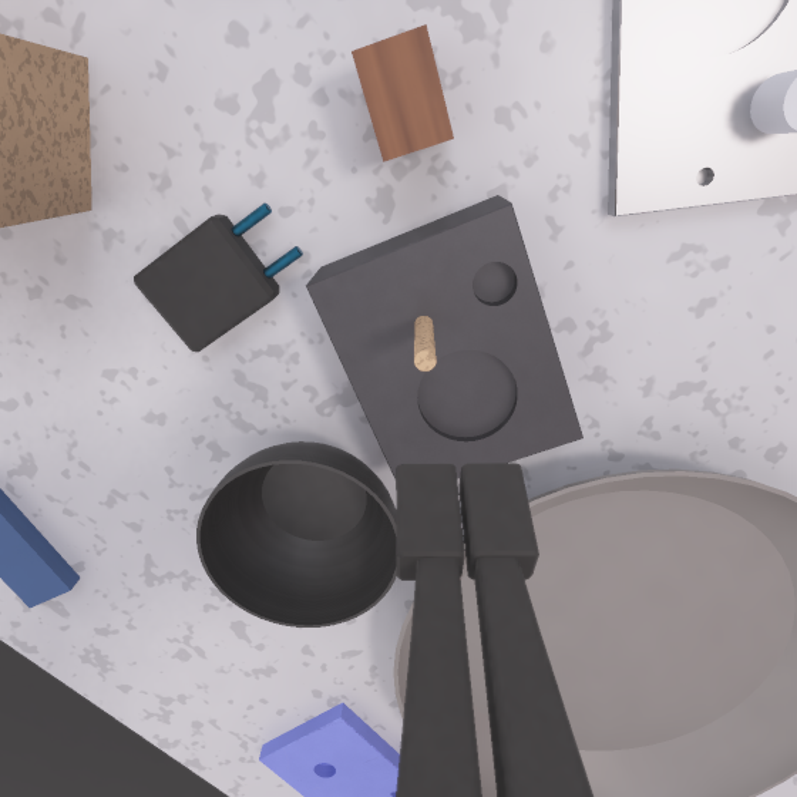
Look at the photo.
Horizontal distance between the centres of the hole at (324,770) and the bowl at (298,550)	18.6 centimetres
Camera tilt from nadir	24 degrees
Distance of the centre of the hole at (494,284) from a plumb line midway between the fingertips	2.1 centimetres
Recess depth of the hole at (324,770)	0.7 centimetres
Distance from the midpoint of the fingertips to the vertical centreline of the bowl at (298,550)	11.2 centimetres
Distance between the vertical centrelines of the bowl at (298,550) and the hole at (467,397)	9.2 centimetres
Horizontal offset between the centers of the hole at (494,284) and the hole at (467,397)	4.3 centimetres
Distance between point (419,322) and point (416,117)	6.3 centimetres
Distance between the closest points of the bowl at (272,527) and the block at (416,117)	10.8 centimetres
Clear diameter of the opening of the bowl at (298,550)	8.0 centimetres
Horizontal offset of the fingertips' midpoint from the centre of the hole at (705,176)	10.4 centimetres
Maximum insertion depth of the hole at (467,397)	0.4 centimetres
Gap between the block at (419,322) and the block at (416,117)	2.5 centimetres
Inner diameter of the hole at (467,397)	3.7 centimetres
